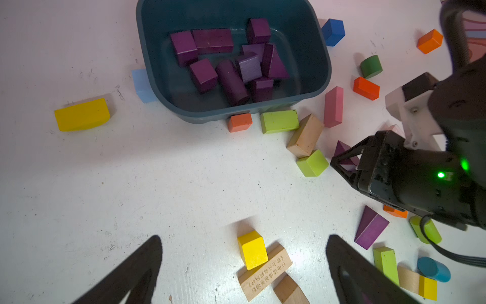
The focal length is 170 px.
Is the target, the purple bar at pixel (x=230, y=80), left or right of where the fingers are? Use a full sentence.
Relative to the end effector, the purple bar at pixel (x=230, y=80) falls on the left.
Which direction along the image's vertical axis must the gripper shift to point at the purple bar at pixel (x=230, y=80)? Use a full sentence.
To aim directly at the purple bar at pixel (x=230, y=80), the end effector must shift, in its own camera frame, up.
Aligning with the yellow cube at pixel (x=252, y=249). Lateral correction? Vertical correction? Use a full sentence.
In its own frame, the gripper should go toward the yellow cube at pixel (x=252, y=249) by 0.011m to the right and 0.113m down.
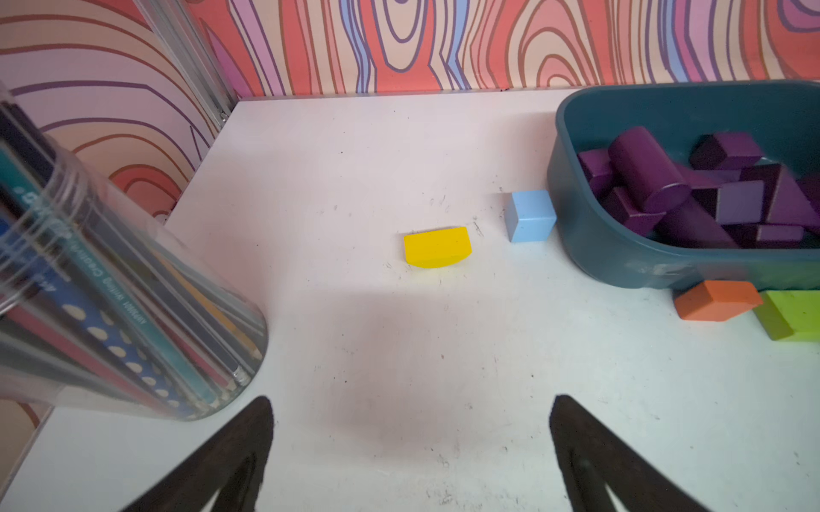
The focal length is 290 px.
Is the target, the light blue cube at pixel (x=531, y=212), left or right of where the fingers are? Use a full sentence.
Relative to the end effector, the light blue cube at pixel (x=531, y=212) falls on the right.
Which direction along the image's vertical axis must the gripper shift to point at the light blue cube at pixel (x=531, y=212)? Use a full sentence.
To aim directly at the light blue cube at pixel (x=531, y=212), the end effector must shift, in its own camera frame, up.
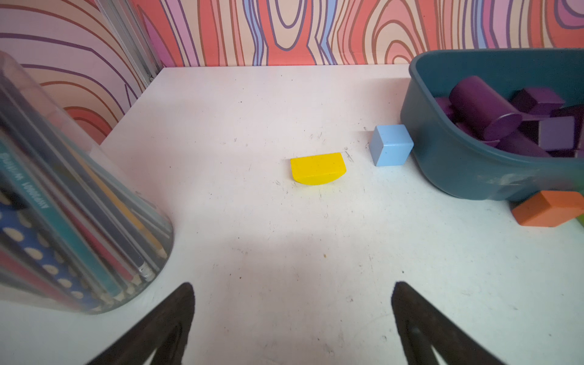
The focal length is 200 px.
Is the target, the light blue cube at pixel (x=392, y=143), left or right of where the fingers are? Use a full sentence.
Relative to the end effector, the light blue cube at pixel (x=392, y=143) falls on the right.
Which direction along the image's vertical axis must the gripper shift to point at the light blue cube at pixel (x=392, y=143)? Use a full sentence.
To aim directly at the light blue cube at pixel (x=392, y=143), the end effector must shift, in its own camera frame, up.
